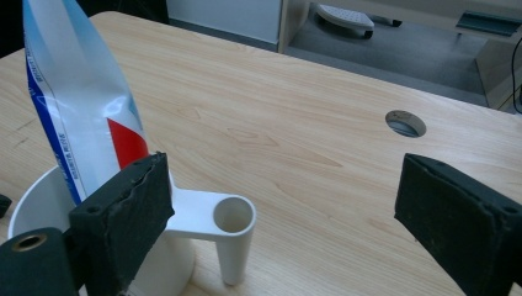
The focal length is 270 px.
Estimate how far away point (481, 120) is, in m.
0.349
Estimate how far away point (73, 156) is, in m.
0.127
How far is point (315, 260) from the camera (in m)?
0.217
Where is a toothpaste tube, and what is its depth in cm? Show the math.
Location: (79, 88)
Endpoints: (36, 108), (120, 73)
Apparent size = sqrt((120 - 36)**2 + (108 - 73)**2) = 91 px
Real size ~ 4.0 cm
Depth = focal length * real size / apparent size = 270 * 4.0 / 91 = 11.9 cm
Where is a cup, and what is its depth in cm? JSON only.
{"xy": [214, 217], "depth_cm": 13.2}
